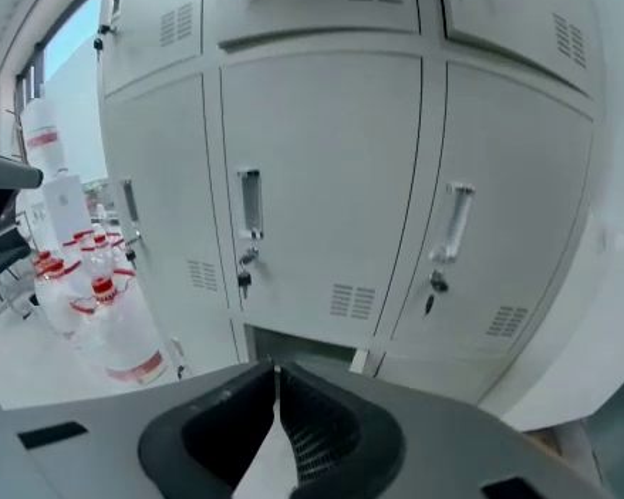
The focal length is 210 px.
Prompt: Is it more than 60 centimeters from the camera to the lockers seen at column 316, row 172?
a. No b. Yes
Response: a.

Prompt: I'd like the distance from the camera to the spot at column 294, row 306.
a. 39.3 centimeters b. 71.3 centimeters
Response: a.

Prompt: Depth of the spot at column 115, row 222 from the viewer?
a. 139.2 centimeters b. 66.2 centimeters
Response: a.

